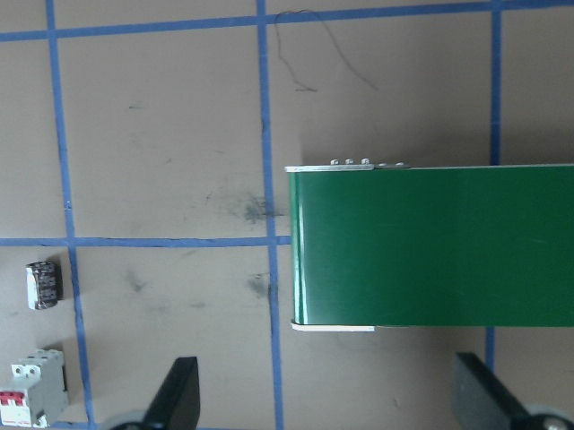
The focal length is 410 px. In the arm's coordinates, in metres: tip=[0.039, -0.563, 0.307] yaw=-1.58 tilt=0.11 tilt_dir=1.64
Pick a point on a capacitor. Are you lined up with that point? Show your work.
Capacitor: at (42, 278)
Where the gripper would land: (329, 247)
Offset right in the picture ≈ -0.331 m
Offset up in the picture ≈ -0.048 m
Picture right, in the arm's axes = (cos(yaw), sin(yaw)) = (cos(-1.58), sin(-1.58)) = (-0.009, -1.000)
Picture up, in the arm's axes = (-sin(yaw), cos(yaw)) = (1.000, -0.009)
Move = offset right × picture right + offset up × picture up = -0.331 × (-0.009, -1.000) + (-0.048) × (1.000, -0.009) = (-0.045, 0.331) m
Target = tip + move = (0.039, -0.563) + (-0.045, 0.331) = (-0.006, -0.232) m
Distance to move = √((-0.045)² + 0.331²) = 0.334 m
Lined up (within 0.02 m)? 0.334 ≥ 0.02, so no
